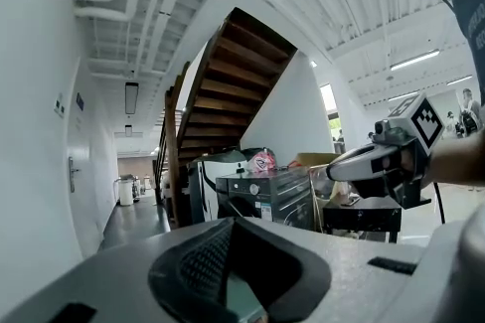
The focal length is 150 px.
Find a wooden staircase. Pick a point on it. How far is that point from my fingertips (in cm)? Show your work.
Where the fingertips would meet: at (241, 214), depth ≈ 11.0 cm
Wooden staircase: at (243, 60), depth ≈ 183.4 cm
Forward = object depth − fingertip depth = 183.4 − 11.0 = 172.4 cm
Right of the fingertips ≈ 16.0 cm
Down from the fingertips ≈ -119.2 cm
Straight-line distance = √(forward² + right² + down²) = √(172.4² + 16.0² + (-119.2)²) = 210.2 cm
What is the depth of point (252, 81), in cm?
211.7
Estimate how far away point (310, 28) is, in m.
1.645
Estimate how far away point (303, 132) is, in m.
2.093
